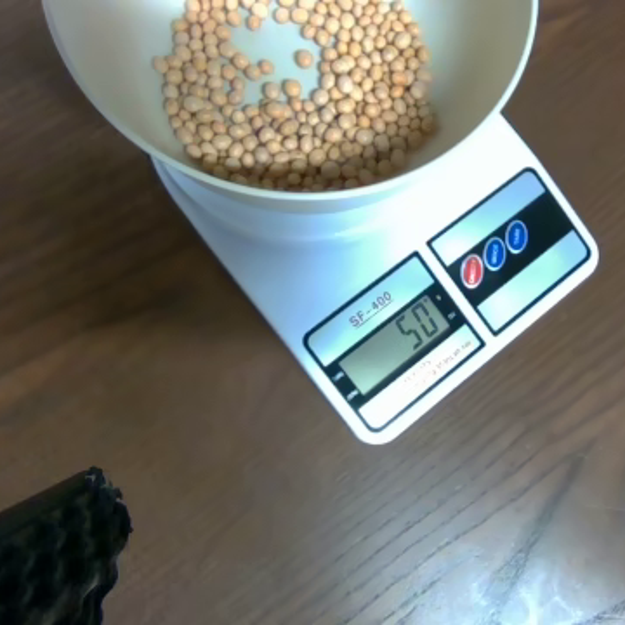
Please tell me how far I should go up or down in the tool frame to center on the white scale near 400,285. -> Down by 0.03 m
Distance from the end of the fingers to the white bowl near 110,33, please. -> 0.21 m
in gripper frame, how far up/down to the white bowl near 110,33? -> Up by 0.07 m
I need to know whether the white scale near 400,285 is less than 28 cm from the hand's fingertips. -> Yes
